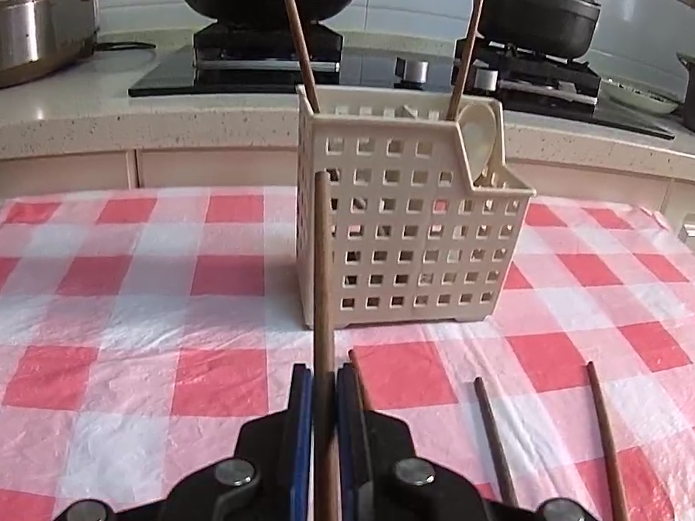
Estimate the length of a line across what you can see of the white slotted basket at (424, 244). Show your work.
Physical span ≈ 16.4 cm
Edge pixels: (413, 320), (416, 92)
Apparent span = √((416 - 413)² + (320 - 92)²) = 228 px
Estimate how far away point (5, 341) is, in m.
0.288
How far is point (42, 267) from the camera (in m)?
0.370
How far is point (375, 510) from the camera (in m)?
0.066
